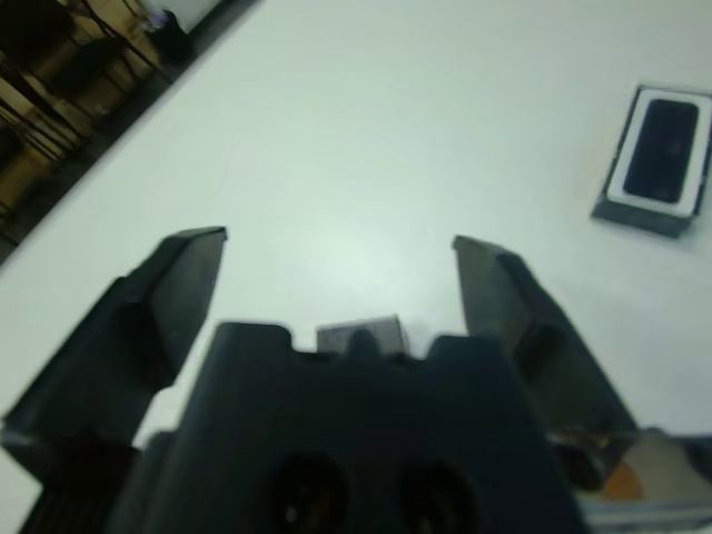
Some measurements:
(1) How far back from the lens is the point at (412, 197)? Give it in centimetres. Reply in plain English.
Solution: Somewhere near 27.3 centimeters.
(2) How far back from the lens is the point at (175, 219)? Give it in centimetres. Reply in plain English.
Solution: Somewhere near 34.7 centimeters.
(3) How far back from the lens is the point at (686, 55)? Give it in centimetres. Reply in plain English.
Solution: Somewhere near 25.1 centimeters.
